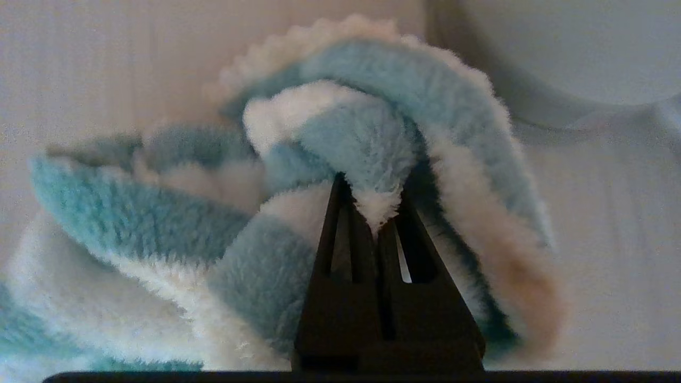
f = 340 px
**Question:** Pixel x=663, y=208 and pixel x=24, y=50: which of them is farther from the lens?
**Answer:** pixel x=24, y=50

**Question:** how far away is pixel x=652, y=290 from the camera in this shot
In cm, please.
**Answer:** 17.4

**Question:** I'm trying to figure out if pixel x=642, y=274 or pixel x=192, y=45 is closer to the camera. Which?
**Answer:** pixel x=642, y=274

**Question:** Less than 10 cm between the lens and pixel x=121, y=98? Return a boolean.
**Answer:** false

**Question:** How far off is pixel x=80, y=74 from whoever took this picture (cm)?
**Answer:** 20.6

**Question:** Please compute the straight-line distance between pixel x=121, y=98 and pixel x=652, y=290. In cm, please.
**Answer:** 31.3

